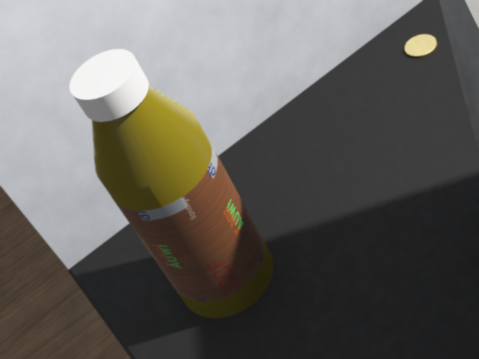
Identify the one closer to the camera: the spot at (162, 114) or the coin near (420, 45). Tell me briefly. The nearer one is the spot at (162, 114).
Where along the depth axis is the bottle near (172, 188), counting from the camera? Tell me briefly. Somewhere near 39.2 centimetres.
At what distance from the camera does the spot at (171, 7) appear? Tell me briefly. Around 84.9 centimetres.
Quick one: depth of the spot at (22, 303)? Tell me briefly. It's roughly 185.7 centimetres from the lens.
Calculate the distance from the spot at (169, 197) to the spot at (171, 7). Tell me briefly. Somewhere around 48.6 centimetres.
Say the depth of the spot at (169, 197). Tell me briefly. Around 39.5 centimetres.
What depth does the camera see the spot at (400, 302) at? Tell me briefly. Looks like 42.5 centimetres.
